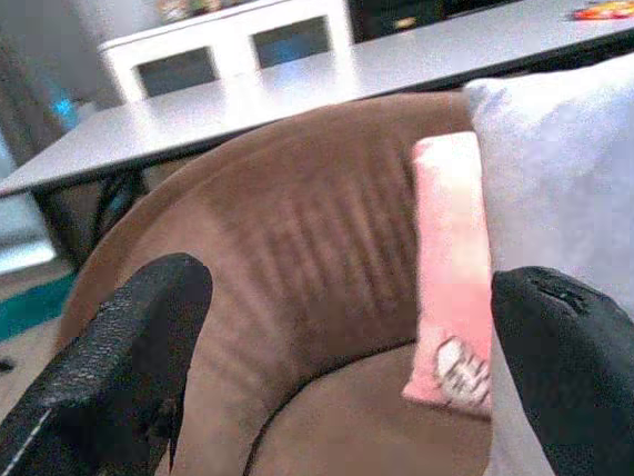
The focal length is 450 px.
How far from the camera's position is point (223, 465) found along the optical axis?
1.633 ft

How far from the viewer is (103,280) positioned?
0.502 metres

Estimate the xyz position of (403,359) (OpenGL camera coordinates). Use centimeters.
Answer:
(12.7, -17.8, -66.6)

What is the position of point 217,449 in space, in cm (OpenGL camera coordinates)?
(-10.9, -23.2, -49.4)

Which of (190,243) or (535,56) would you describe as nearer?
(190,243)

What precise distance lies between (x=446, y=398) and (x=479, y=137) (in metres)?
0.340

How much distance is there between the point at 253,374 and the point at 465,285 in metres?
0.278

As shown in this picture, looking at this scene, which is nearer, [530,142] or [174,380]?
[174,380]

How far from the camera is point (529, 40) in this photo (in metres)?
0.902

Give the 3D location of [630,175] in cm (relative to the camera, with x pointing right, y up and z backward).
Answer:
(18.8, 3.8, -27.4)

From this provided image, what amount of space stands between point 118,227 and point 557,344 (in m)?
0.560

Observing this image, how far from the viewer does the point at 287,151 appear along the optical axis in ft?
2.033

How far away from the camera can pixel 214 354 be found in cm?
52.3

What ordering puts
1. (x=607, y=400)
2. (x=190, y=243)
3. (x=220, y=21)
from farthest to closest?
1. (x=220, y=21)
2. (x=190, y=243)
3. (x=607, y=400)

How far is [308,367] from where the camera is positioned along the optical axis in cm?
63.9

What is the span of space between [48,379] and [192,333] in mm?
31

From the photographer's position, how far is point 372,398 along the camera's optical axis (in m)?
0.614

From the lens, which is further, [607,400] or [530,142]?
[530,142]

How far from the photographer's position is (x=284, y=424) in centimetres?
61.5

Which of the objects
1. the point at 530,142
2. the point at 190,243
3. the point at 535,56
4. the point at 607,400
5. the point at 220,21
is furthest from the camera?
the point at 220,21

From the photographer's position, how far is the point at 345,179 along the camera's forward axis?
0.621m

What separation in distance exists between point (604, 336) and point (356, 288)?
56.8 centimetres

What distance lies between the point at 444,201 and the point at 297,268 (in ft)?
0.681
